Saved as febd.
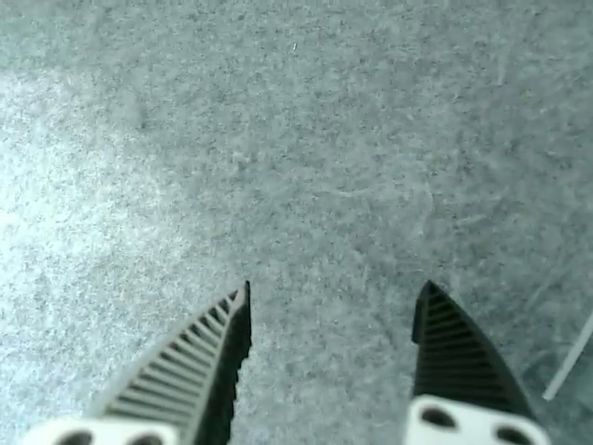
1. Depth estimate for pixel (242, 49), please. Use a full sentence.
Relative to the camera, pixel (242, 49) sits at a depth of 11.4 in.
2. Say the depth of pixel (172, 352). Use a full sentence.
Pixel (172, 352) is at a depth of 3.8 in.
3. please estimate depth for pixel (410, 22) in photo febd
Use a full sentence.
Pixel (410, 22) in photo febd is at a depth of 10.5 in.
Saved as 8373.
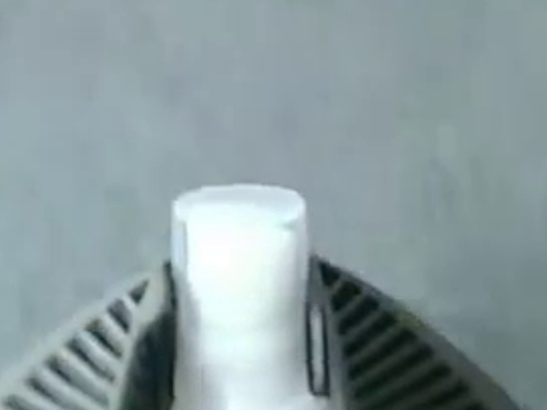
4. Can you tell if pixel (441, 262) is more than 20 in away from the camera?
No
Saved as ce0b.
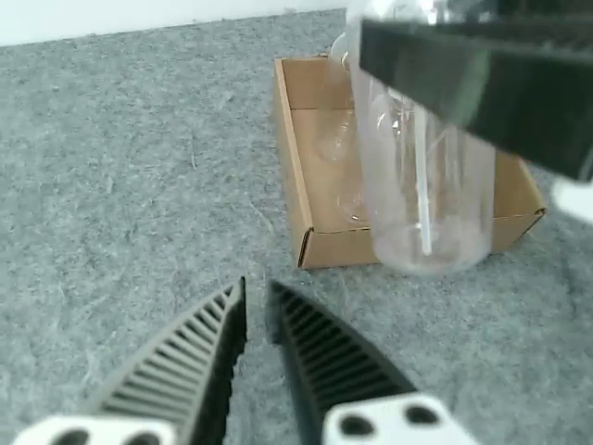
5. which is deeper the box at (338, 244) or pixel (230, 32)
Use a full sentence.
Given the box at (338, 244) and pixel (230, 32), the farther one from the lens is pixel (230, 32).
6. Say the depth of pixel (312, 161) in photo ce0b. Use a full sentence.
Pixel (312, 161) in photo ce0b has a depth from the camera of 13.2 in.
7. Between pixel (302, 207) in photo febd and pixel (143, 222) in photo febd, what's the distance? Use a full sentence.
Pixel (302, 207) in photo febd and pixel (143, 222) in photo febd sit about 4.0 in from each other.
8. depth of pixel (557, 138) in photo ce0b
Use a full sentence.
The camera sees pixel (557, 138) in photo ce0b at a depth of 2.7 in.
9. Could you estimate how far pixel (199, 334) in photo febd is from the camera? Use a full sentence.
Seen from the camera, pixel (199, 334) in photo febd lies at a depth of 4.1 in.
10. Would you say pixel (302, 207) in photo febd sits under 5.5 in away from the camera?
No
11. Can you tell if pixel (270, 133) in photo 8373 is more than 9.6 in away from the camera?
Yes
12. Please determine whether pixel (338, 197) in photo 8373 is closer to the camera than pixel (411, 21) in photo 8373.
Yes
